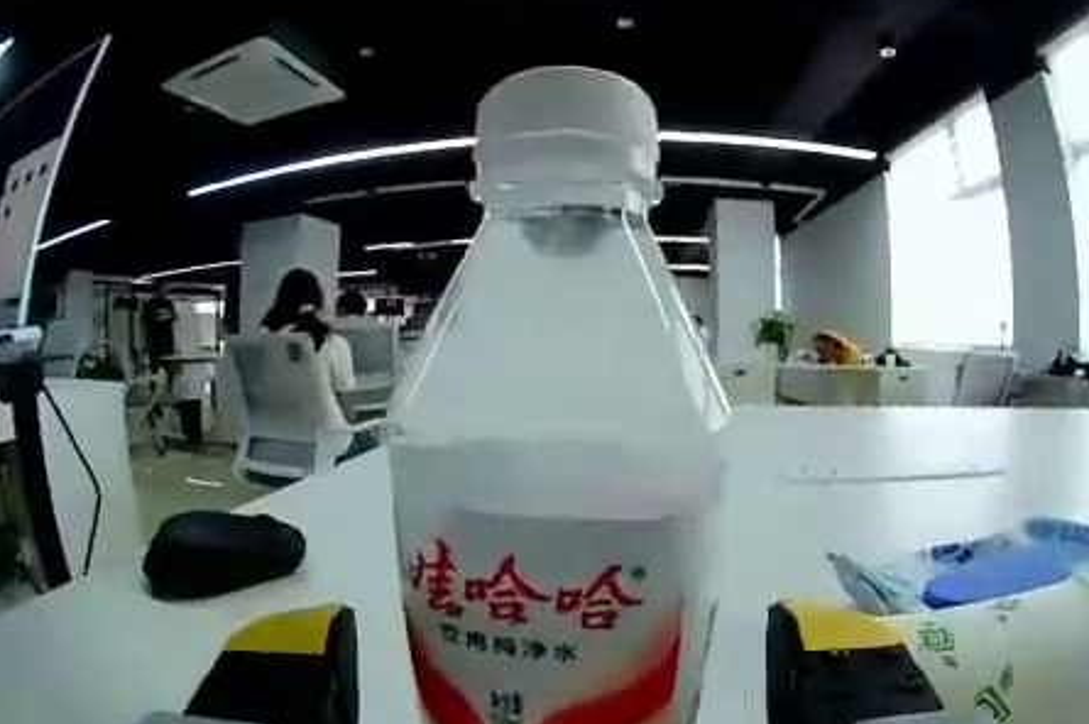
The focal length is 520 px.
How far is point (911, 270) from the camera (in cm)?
403.6
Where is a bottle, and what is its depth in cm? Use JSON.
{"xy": [559, 409], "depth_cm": 7.6}
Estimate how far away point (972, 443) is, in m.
0.595
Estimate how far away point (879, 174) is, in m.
4.525
